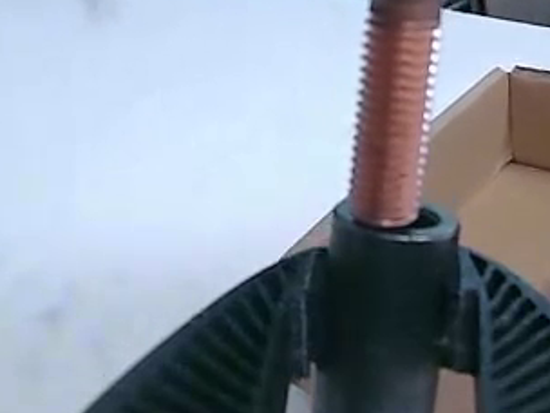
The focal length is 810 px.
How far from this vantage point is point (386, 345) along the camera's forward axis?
0.121 m

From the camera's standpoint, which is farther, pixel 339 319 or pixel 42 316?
pixel 42 316

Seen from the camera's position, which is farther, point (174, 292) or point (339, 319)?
point (174, 292)

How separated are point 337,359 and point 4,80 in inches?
16.75

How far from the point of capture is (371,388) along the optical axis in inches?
4.89

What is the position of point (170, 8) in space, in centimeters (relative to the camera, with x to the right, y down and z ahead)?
(-7.8, -15.0, 62.9)

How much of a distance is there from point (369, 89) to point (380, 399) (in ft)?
0.156

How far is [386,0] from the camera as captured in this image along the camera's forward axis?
10.1cm

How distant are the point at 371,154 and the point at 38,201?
275mm

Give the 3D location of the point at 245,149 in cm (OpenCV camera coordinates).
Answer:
(-1.4, -2.7, 39.8)

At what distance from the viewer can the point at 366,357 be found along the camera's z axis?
0.122 m

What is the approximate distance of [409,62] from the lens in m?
0.105

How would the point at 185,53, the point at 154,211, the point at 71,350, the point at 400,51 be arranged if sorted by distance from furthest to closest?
the point at 185,53 > the point at 154,211 > the point at 71,350 > the point at 400,51

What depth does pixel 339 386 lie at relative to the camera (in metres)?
0.126

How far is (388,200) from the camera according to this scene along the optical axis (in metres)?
0.117

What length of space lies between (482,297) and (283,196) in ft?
0.803

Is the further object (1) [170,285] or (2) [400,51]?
(1) [170,285]

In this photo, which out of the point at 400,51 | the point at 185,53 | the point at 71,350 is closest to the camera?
the point at 400,51

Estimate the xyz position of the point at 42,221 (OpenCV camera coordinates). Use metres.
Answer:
(-0.092, 0.005, 0.351)

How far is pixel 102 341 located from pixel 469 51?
0.932 feet

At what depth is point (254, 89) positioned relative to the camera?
466 millimetres

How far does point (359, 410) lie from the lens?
12.6cm
